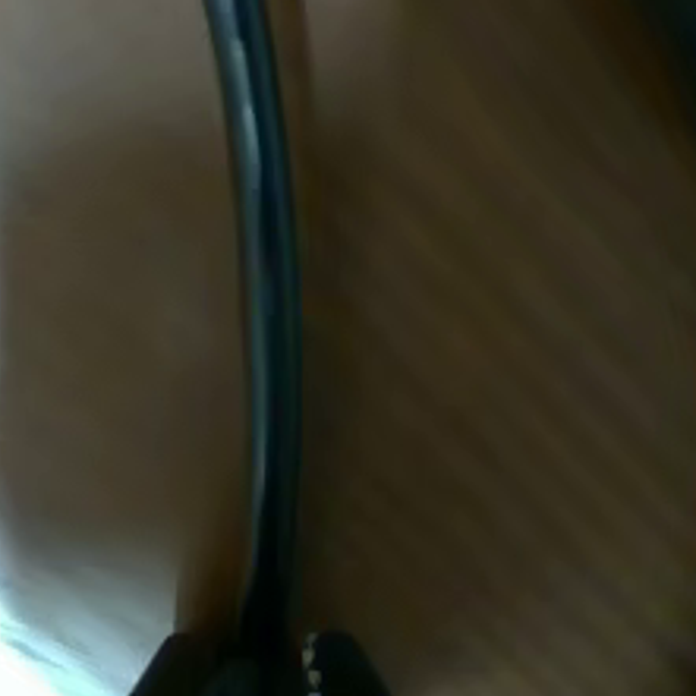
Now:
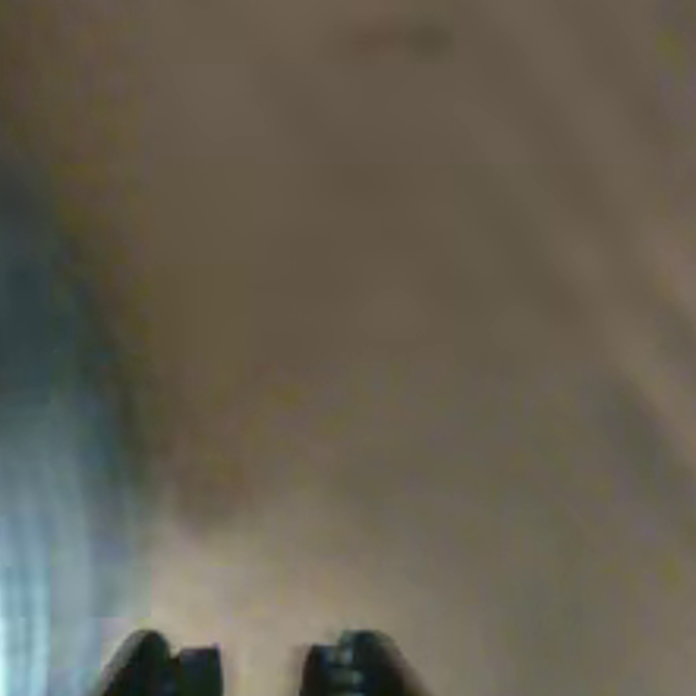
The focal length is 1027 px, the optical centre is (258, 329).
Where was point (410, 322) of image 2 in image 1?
out of view
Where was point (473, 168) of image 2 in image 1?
out of view
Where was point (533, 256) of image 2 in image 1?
out of view
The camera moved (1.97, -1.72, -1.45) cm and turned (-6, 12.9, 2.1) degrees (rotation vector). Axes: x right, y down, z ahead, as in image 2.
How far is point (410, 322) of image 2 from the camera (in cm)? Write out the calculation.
In image 1: out of view, so can't triangulate
Estimated depth ≈ 11.1 cm
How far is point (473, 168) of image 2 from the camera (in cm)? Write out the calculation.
In image 1: out of view, so can't triangulate
Estimated depth ≈ 10.6 cm
